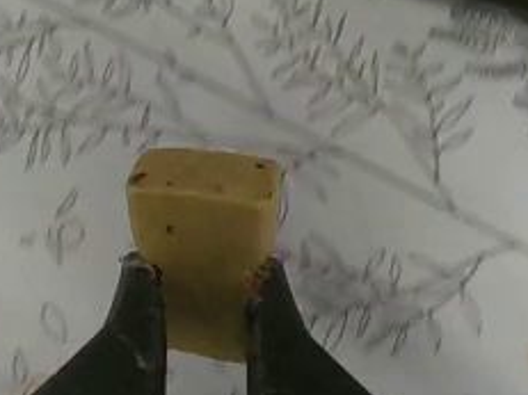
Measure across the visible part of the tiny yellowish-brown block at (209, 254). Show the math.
True span ≈ 2.0 cm
Opposite edges: (138, 248), (268, 260)
Span in the image = sqrt((268 - 138)^2 + (260 - 248)^2) = 131 px
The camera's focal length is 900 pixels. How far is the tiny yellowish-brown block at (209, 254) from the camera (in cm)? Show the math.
Distance = focal length * true span / span in the image = 900 * 2.0 / 131 = 13.7 cm
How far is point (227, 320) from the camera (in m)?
0.139
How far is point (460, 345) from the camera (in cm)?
18.7
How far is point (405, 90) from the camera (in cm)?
19.0
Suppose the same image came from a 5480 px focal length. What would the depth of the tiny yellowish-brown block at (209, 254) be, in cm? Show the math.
Distance = focal length * true span / span in the image = 5480 * 2.0 / 131 = 83.7 cm
